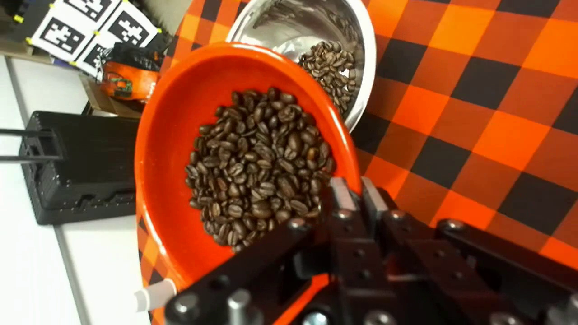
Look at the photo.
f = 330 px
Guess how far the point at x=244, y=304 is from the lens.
0.085 m

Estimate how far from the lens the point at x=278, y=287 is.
0.107 m

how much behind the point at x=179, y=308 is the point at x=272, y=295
0.022 m

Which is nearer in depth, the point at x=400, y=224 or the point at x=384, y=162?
The point at x=400, y=224

